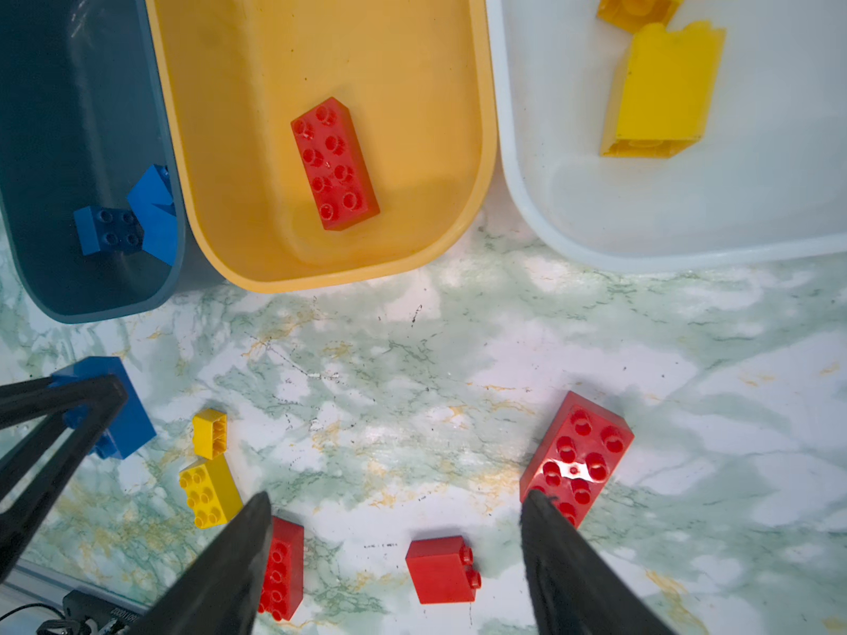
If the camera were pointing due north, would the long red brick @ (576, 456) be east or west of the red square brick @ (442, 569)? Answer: East
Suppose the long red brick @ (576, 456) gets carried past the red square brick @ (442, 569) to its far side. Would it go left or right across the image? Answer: Left
